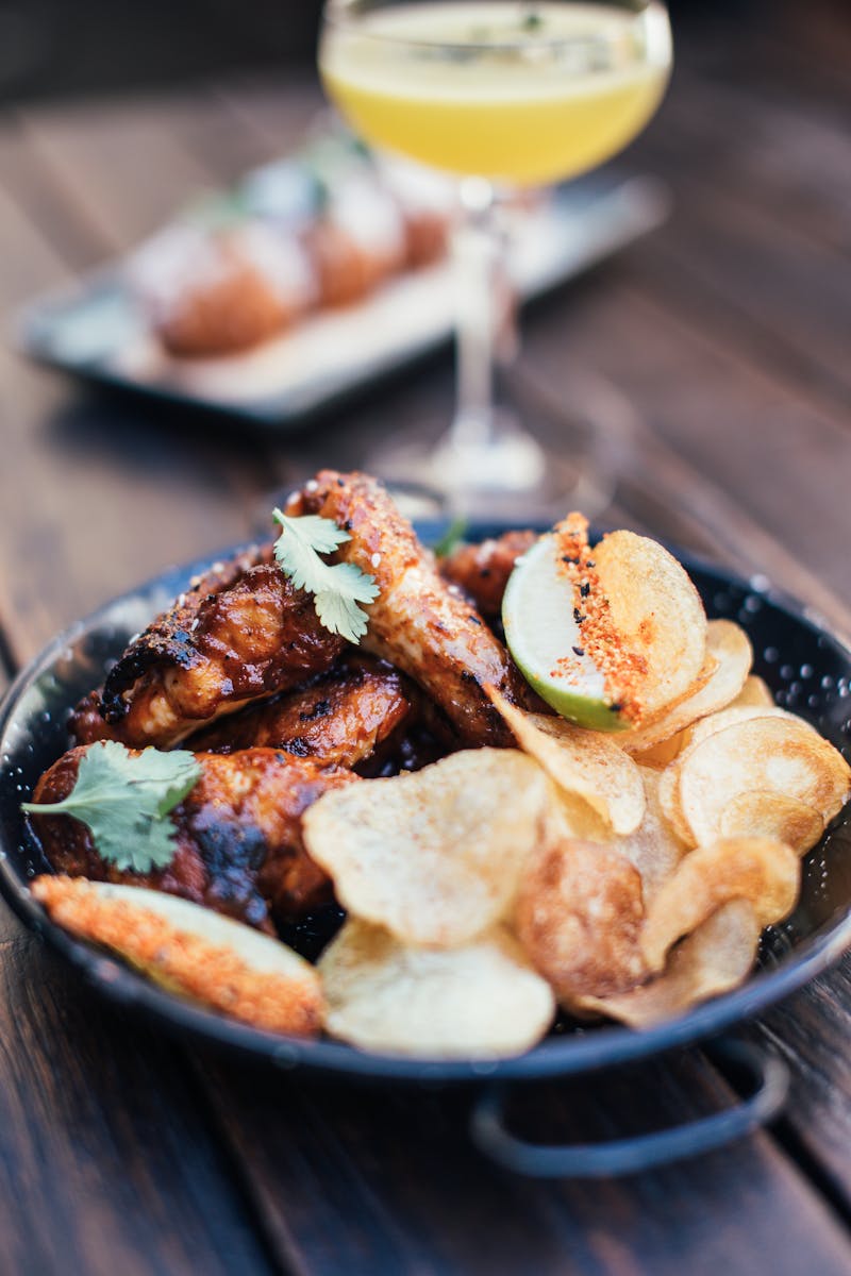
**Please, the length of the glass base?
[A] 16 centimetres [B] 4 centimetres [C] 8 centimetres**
[C] 8 centimetres

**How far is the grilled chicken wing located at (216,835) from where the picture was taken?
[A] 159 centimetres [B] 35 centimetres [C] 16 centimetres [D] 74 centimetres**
[B] 35 centimetres

